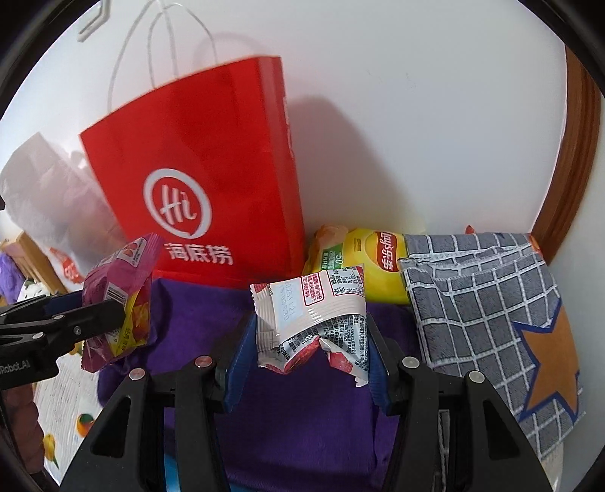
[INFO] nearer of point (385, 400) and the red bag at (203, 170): point (385, 400)
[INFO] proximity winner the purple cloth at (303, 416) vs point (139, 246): point (139, 246)
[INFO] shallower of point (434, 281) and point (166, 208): point (166, 208)
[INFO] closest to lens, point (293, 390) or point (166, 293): point (293, 390)
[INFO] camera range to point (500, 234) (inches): 10.2
